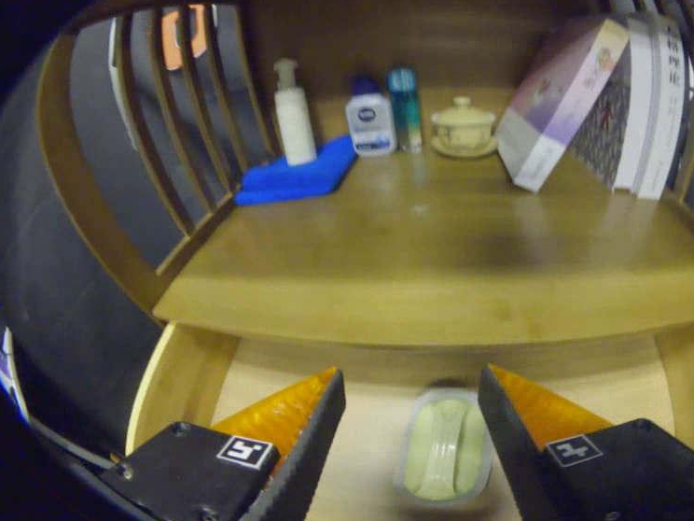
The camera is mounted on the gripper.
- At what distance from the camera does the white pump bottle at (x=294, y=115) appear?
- 368mm.
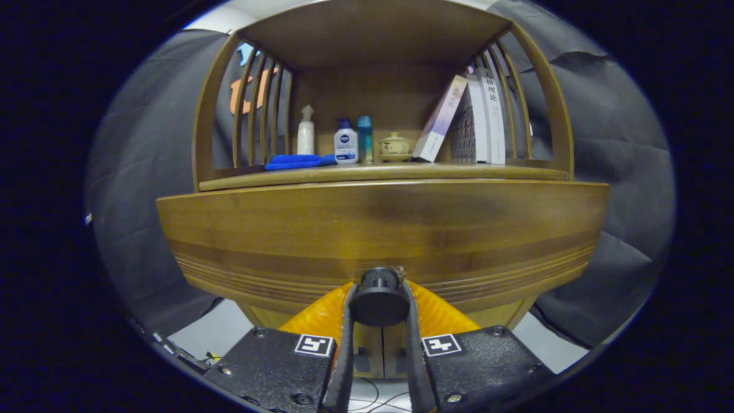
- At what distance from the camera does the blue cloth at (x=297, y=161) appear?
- 403mm.
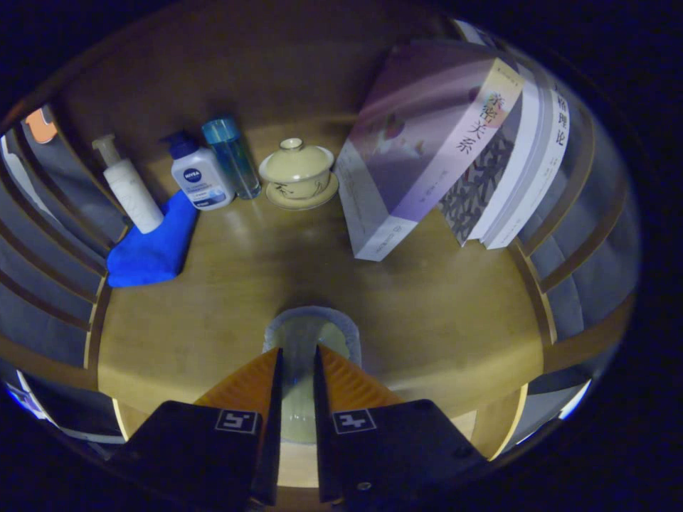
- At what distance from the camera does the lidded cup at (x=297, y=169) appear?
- 212mm.
